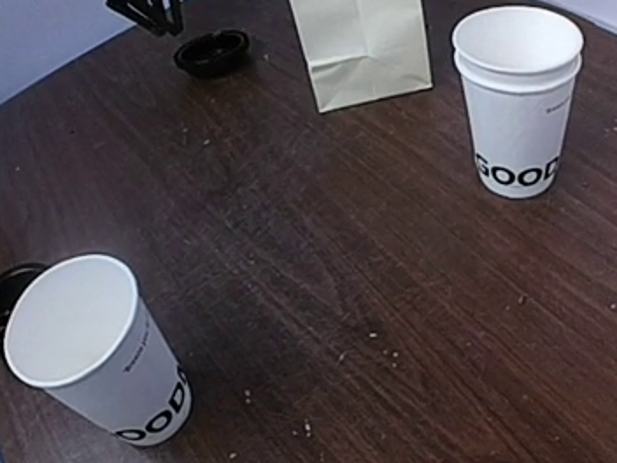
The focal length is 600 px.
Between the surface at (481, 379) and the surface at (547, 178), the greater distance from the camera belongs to the surface at (547, 178).
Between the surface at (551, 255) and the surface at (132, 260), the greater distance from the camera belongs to the surface at (132, 260).
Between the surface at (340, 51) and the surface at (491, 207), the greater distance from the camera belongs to the surface at (340, 51).
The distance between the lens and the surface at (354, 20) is 49.6 cm.
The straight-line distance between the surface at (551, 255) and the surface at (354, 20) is 26.0 cm.
